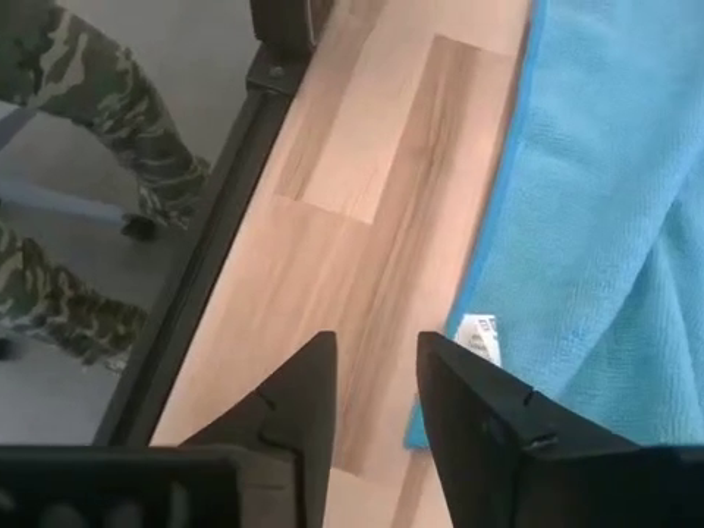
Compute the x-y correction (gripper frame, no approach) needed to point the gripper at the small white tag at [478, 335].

right: 1.9 inches, down: 1.6 inches

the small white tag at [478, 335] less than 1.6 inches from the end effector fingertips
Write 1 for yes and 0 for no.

0

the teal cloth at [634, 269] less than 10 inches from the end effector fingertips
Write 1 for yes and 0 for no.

1

